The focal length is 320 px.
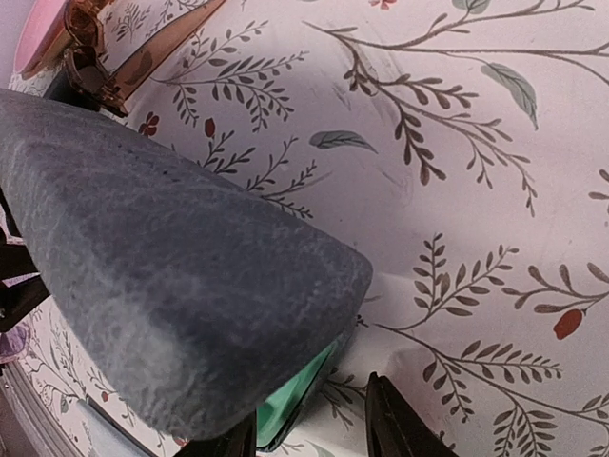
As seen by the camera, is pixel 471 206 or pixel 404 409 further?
pixel 471 206

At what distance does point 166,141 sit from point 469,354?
0.525 ft

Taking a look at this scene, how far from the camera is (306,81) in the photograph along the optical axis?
0.386 ft

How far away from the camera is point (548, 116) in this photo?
8.0 centimetres

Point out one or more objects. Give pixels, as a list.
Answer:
- grey lid (163, 286)

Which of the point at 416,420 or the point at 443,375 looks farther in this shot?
the point at 443,375

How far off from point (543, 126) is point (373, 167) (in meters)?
0.06

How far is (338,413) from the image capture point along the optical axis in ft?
0.34

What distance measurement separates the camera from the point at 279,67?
0.12m

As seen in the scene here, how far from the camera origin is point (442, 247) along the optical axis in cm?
9.4

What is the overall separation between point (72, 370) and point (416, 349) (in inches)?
9.64

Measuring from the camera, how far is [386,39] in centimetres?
10.5

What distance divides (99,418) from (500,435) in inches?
9.46

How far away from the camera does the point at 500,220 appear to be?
87mm

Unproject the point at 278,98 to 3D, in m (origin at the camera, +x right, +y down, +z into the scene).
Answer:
(-0.011, -0.051, 0.123)

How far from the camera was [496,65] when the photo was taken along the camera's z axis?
88 mm

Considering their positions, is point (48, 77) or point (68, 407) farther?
point (48, 77)

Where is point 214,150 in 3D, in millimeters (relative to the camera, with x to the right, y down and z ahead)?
(-40, -33, 134)
